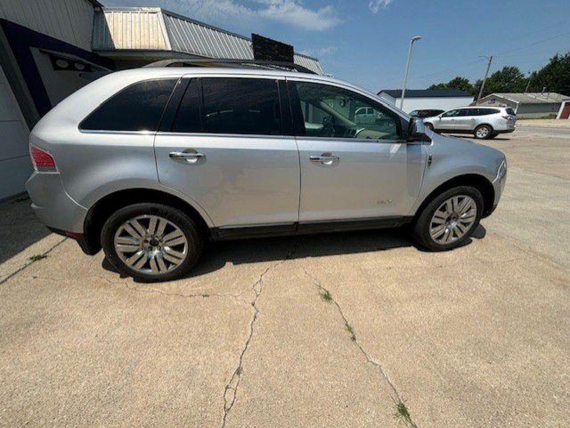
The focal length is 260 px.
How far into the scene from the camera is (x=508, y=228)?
12.0ft

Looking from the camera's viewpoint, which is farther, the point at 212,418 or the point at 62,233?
the point at 62,233

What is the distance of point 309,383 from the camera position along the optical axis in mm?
1630

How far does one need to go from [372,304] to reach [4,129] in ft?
21.9

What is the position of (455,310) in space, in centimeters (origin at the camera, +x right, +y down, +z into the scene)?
(146, 83, 221)

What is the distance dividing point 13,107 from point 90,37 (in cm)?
373

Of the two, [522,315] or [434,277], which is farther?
[434,277]

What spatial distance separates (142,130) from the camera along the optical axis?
2.11m

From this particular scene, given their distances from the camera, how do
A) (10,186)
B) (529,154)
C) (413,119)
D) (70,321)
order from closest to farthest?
1. (70,321)
2. (413,119)
3. (10,186)
4. (529,154)

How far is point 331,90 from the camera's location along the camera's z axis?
2510 millimetres

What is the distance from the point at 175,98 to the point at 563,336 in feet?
11.8

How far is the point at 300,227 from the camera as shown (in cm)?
262

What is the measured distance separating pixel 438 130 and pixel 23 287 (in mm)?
18142

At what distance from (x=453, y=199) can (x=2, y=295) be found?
14.9 feet

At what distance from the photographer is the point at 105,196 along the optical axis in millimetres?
2158

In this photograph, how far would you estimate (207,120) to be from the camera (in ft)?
7.22

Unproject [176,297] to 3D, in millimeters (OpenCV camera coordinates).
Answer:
(-977, 753, 2334)

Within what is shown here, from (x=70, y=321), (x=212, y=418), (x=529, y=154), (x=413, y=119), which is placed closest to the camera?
(x=212, y=418)

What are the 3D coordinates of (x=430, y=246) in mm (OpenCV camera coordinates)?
(1691, 376, 3006)

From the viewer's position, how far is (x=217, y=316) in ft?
7.00

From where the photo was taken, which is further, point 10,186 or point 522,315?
point 10,186

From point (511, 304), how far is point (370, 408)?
173 centimetres

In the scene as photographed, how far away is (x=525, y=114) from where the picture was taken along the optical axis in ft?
174
